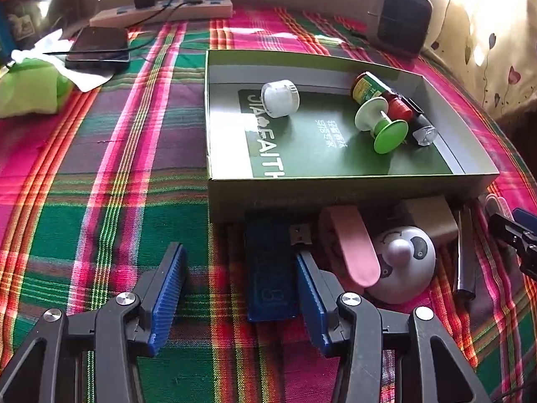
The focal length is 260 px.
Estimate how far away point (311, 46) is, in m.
0.307
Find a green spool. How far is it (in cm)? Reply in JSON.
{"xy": [383, 125], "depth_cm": 16.4}
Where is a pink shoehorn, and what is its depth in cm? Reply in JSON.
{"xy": [356, 250], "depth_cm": 10.6}
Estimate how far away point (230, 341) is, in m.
0.099
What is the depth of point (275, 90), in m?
0.174
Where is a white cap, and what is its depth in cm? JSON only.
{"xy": [280, 98], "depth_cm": 17.4}
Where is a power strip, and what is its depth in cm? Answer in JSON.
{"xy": [162, 14], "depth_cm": 34.8}
